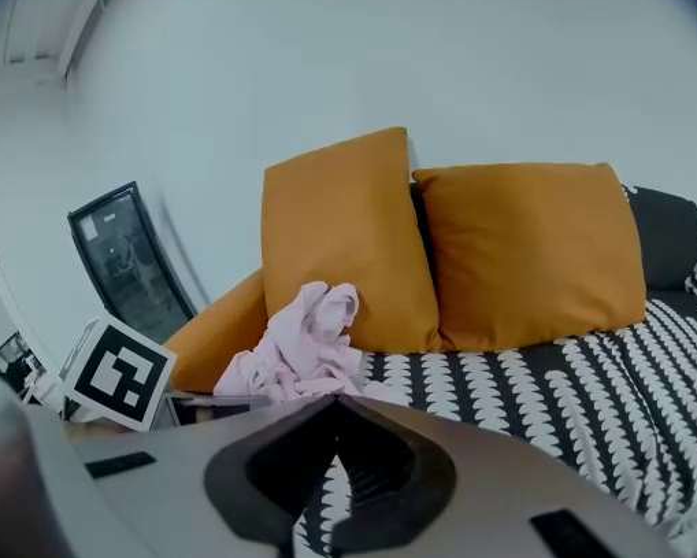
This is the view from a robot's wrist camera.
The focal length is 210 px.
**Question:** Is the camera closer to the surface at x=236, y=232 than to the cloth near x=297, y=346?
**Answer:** no

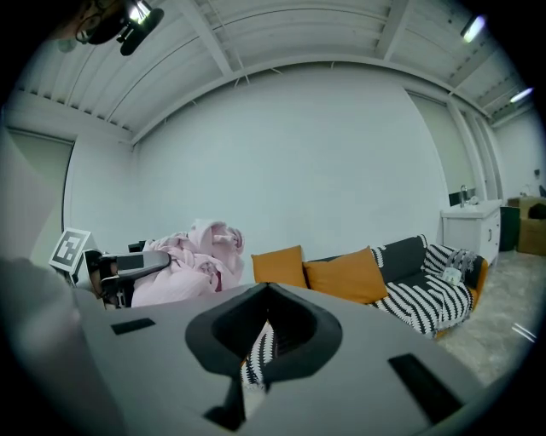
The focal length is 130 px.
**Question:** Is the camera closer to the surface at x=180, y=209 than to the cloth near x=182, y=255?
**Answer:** no

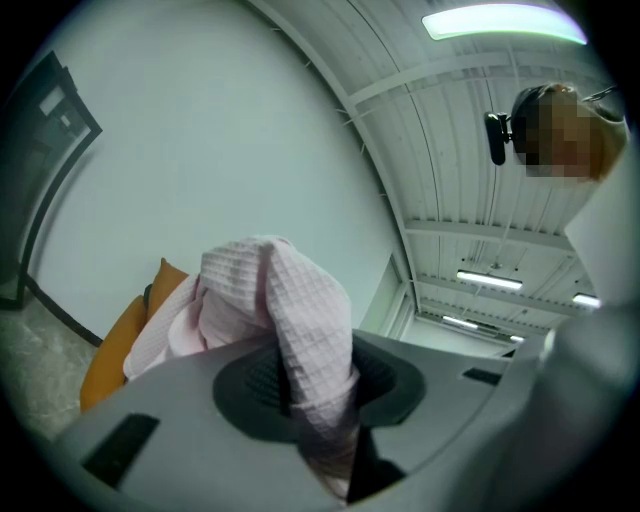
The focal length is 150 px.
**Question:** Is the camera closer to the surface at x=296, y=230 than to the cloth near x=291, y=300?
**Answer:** no

